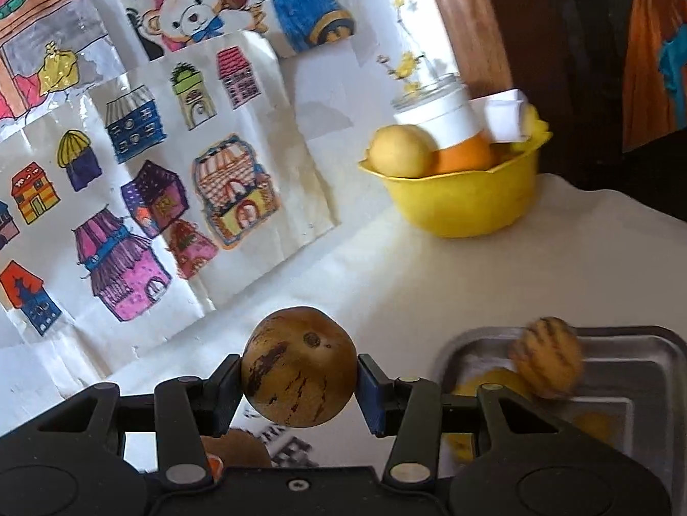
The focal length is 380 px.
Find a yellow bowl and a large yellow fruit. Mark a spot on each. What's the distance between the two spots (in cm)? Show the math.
Yellow bowl: at (472, 203), depth ≈ 33.6 cm
Large yellow fruit: at (298, 370), depth ≈ 11.8 cm
Difference across the image ≈ 19.2 cm
Depth difference = 33.6 - 11.8 = 21.8 cm
Straight-line distance = √(difference across the image² + depth difference²) = √(19.2² + 21.8²) = 29.0 cm
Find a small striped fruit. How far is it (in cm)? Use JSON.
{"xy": [549, 358], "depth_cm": 19.2}
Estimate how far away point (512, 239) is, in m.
0.358
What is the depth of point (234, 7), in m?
0.332
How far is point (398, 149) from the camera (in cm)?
33.1
